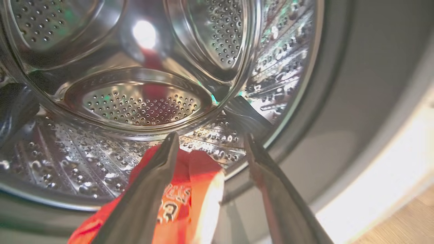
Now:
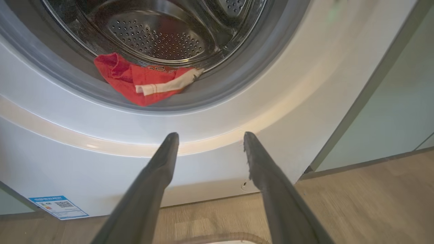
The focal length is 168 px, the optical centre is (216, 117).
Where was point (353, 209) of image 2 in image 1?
out of view
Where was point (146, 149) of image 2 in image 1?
out of view
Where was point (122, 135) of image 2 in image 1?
out of view
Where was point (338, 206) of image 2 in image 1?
out of view
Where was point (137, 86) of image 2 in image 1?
out of view
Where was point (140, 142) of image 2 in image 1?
out of view
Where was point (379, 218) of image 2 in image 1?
out of view
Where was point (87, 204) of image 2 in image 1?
out of view
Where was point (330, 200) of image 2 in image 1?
out of view
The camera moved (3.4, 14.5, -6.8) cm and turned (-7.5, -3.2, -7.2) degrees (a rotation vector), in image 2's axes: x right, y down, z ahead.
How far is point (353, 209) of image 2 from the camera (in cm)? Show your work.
In image 1: out of view, so can't triangulate
Estimated depth ≈ 45.3 cm
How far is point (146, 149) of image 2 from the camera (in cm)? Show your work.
In image 1: out of view, so can't triangulate
Estimated depth ≈ 27.9 cm
